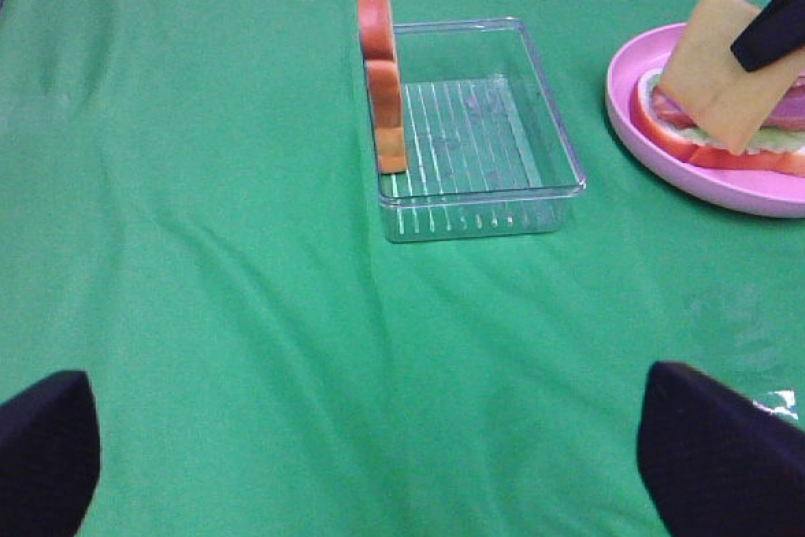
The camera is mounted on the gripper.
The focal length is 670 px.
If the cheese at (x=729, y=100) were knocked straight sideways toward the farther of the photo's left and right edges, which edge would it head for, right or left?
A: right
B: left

B: left

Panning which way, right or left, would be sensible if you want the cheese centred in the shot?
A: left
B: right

B: right

